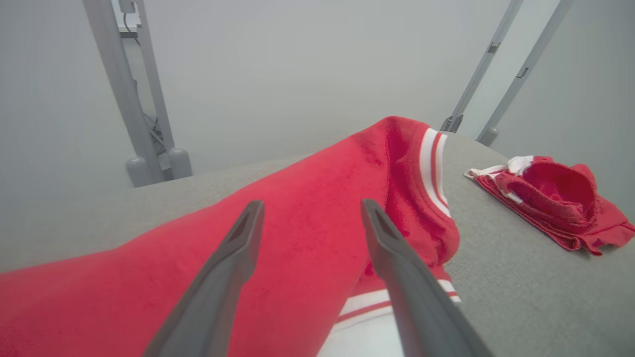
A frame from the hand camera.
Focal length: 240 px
The spot at (194, 131) is at a depth of 52 centimetres.
Judging by eye, the spot at (353, 311) is 17 centimetres from the camera.
Looking through the camera, the spot at (501, 285) is about 22 centimetres away.
Of the spot at (368, 59) and the spot at (339, 204), the more remote from the camera is the spot at (368, 59).
Comparing how far the spot at (517, 249) and the spot at (363, 24) are from the camera, the farther is the spot at (363, 24).
Measured point to point, the spot at (517, 249) and the spot at (339, 204) are 22 centimetres apart.
